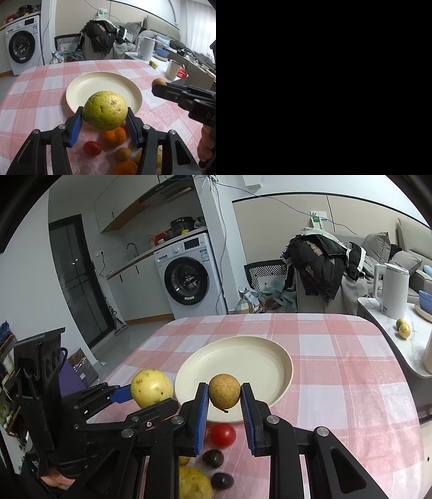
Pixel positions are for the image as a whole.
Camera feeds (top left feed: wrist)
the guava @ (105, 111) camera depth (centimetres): 9.3
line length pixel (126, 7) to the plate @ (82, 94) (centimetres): 224.4
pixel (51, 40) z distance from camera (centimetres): 110.2
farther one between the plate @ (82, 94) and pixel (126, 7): pixel (126, 7)
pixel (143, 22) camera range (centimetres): 182.7
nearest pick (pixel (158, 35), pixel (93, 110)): pixel (93, 110)
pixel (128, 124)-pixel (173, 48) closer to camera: pixel (128, 124)
